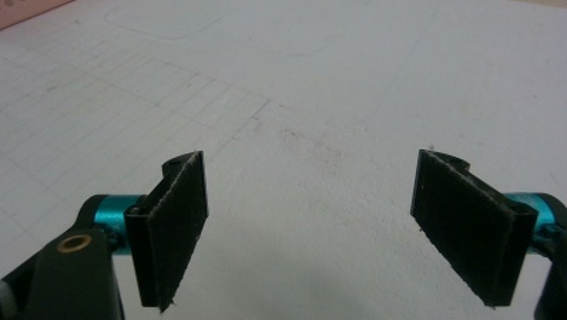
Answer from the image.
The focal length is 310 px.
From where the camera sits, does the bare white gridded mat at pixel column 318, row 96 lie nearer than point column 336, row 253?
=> no
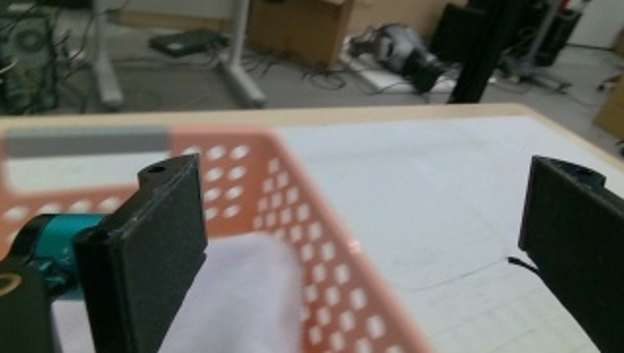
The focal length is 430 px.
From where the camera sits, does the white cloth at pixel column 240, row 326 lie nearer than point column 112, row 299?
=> no
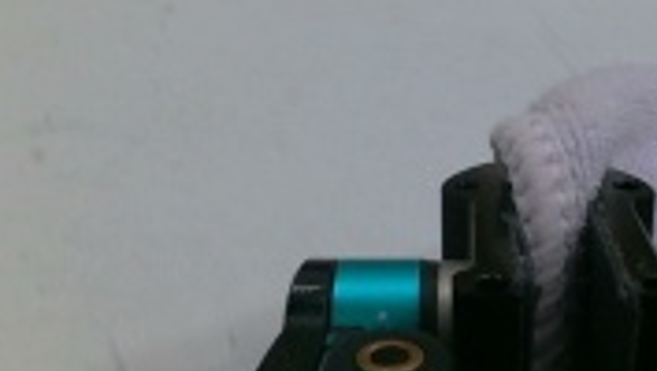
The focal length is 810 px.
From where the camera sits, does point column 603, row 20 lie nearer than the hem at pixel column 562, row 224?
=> no
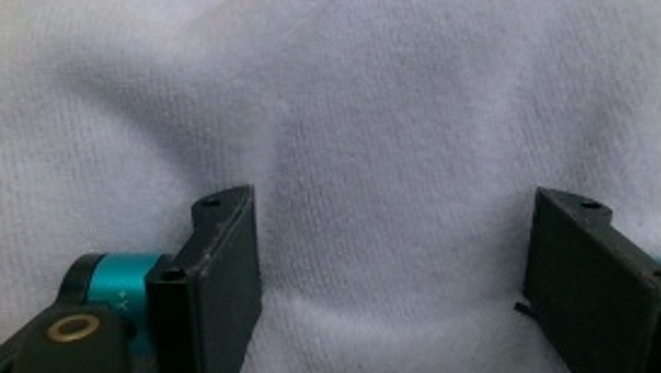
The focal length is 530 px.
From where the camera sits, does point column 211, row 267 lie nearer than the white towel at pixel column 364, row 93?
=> yes
